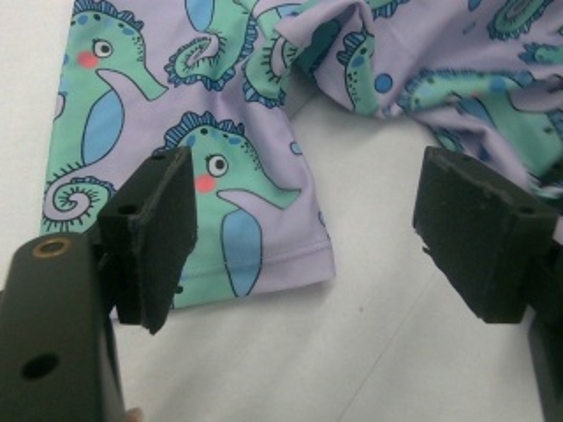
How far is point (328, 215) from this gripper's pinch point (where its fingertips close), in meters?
0.058

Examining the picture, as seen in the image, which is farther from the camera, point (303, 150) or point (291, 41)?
point (303, 150)

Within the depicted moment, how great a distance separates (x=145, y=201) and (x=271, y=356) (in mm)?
87

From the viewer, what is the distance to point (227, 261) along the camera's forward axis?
0.140 metres

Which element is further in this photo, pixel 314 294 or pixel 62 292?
pixel 314 294

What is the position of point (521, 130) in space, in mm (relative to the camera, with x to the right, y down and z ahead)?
(112, -37, 177)

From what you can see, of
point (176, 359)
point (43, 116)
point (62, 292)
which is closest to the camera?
point (62, 292)

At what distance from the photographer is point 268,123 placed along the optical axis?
15.3 cm

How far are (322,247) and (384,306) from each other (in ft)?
0.124

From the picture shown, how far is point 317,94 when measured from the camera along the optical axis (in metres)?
0.185

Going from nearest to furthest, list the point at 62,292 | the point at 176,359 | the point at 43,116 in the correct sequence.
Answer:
the point at 62,292 → the point at 176,359 → the point at 43,116

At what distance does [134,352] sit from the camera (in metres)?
0.136

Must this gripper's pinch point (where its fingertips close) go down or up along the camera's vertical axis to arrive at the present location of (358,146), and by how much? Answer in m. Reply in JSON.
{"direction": "up", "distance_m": 0.025}

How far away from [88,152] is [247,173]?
66 millimetres

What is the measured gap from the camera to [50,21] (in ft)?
0.599

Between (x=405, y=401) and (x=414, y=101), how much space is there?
128 millimetres

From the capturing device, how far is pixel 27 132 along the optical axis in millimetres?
162

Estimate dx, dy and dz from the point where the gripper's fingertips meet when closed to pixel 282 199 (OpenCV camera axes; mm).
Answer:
(-4, 0, 43)

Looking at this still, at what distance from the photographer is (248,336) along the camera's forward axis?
0.469 ft

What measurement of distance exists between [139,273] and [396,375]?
11.0 centimetres

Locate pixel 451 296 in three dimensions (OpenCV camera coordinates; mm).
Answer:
(70, 35, 157)

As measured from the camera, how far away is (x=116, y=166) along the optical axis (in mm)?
160

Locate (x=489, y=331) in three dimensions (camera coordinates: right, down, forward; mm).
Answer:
(84, 49, 154)

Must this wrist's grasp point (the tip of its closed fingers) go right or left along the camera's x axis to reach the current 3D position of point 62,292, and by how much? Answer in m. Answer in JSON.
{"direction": "left", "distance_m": 0.041}

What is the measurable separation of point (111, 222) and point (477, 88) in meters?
0.172

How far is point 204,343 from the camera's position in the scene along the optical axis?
140mm

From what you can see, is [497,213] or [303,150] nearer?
[497,213]
